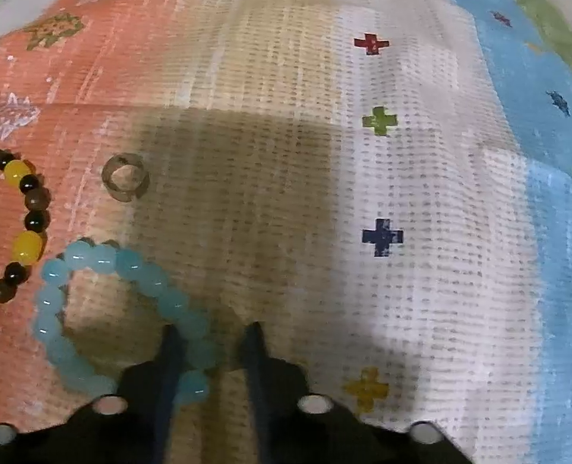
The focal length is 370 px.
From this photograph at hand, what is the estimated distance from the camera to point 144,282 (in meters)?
0.123

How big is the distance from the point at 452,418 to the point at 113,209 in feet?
0.508

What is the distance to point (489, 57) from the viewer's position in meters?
0.194

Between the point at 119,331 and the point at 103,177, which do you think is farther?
the point at 103,177

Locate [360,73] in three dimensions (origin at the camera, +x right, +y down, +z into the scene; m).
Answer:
(0.041, -0.080, 0.173)

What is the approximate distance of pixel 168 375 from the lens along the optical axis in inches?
3.45

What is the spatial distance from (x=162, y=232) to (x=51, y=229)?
1.92 inches

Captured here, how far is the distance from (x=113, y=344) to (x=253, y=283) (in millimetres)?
55

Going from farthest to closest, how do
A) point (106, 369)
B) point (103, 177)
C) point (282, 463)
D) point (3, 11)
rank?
1. point (3, 11)
2. point (103, 177)
3. point (106, 369)
4. point (282, 463)

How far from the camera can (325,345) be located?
121 millimetres

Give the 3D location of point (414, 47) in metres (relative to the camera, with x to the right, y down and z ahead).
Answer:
(0.079, -0.107, 0.186)

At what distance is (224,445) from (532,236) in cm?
16.0

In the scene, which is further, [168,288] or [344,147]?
[344,147]

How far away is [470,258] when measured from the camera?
13.8cm

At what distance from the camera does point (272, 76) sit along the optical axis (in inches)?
6.61

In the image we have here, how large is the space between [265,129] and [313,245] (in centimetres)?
5.7

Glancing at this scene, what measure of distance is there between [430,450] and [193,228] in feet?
0.355

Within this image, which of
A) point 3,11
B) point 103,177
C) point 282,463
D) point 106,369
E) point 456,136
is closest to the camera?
point 282,463

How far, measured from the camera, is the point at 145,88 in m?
0.161

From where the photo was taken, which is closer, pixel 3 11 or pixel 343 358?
pixel 343 358

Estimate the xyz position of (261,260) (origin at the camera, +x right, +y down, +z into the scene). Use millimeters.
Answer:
(-9, 10, 131)

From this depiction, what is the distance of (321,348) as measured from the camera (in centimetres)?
12.0

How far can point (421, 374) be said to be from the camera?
0.119 m
